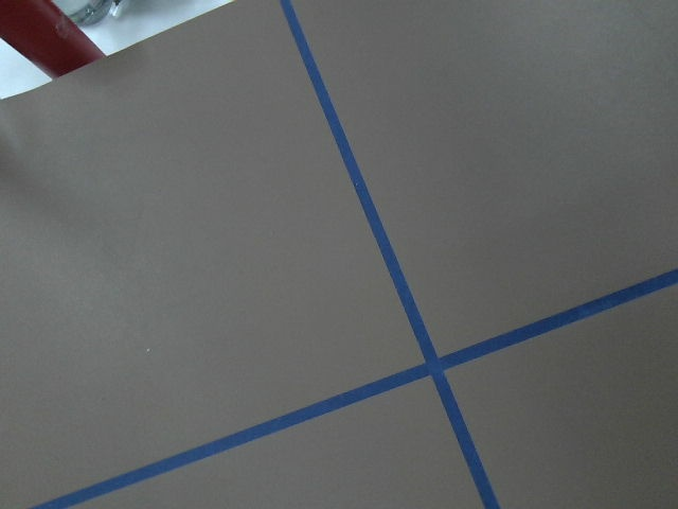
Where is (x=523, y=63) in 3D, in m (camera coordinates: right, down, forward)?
(0.157, -0.166, 0.420)

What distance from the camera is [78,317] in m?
0.428

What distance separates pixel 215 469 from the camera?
0.380m

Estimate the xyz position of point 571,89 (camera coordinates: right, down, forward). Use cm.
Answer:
(19.2, -13.9, 40.8)

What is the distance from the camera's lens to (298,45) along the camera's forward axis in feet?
1.506

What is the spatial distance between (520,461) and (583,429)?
49 mm

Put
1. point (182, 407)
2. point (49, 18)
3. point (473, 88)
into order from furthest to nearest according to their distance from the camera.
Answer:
1. point (49, 18)
2. point (473, 88)
3. point (182, 407)

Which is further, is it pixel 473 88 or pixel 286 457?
pixel 473 88

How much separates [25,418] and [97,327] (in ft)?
0.314

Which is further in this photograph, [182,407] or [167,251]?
[167,251]

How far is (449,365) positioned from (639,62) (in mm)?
295

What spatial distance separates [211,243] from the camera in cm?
42.5

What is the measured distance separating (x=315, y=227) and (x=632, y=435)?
27.9cm

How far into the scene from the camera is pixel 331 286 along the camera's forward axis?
40.0 centimetres

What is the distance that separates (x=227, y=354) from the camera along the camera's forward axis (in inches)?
15.75

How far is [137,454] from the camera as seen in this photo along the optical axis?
39.2 centimetres

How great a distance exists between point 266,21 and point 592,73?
0.971 feet

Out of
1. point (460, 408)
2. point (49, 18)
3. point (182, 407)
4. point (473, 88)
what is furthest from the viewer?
point (49, 18)

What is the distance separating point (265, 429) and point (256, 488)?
0.042 metres

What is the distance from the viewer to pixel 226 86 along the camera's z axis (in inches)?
18.13

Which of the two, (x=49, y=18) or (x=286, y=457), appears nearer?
(x=286, y=457)

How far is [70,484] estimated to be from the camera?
39.5 cm

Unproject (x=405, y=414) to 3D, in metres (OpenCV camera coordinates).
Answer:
(0.049, 0.117, 0.369)
